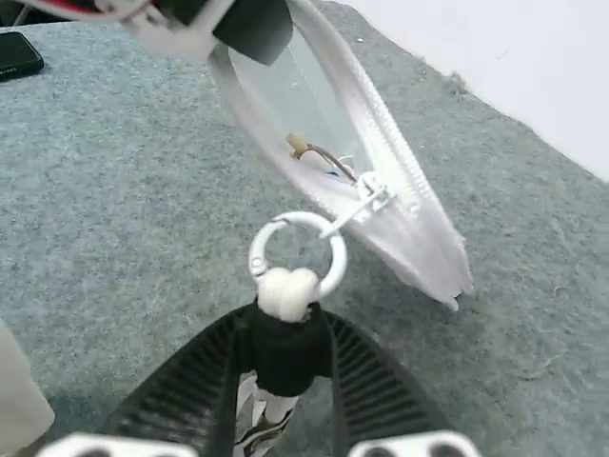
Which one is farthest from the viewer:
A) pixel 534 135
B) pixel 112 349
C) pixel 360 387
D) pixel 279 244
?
pixel 534 135

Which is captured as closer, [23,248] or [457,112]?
[23,248]

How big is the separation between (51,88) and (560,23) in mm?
467

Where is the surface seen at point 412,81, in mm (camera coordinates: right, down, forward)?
(101, -150, 436)

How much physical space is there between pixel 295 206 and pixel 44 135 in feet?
0.64

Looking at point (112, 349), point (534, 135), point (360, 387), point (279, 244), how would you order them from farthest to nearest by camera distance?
point (534, 135) > point (279, 244) > point (112, 349) > point (360, 387)

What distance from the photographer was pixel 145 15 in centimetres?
11.0

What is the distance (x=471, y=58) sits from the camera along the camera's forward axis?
0.50m

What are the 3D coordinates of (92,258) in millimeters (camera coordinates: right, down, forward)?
(-132, 18, 259)

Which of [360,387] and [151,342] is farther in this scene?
[151,342]

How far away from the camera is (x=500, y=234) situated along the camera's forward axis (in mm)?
312

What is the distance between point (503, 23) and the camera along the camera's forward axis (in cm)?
46.2

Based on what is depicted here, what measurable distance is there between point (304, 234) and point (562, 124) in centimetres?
31.6

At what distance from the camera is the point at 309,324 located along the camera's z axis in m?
0.12

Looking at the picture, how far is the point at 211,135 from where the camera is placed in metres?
0.34

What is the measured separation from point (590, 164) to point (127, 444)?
46.4 centimetres

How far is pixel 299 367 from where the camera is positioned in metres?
0.12

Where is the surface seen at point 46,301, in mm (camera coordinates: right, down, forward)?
(-147, 40, 237)

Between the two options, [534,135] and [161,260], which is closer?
[161,260]

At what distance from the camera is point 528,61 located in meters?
0.45

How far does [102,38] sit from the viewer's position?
0.41 metres

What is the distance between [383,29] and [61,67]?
15.82 inches

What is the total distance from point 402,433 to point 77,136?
1.081ft
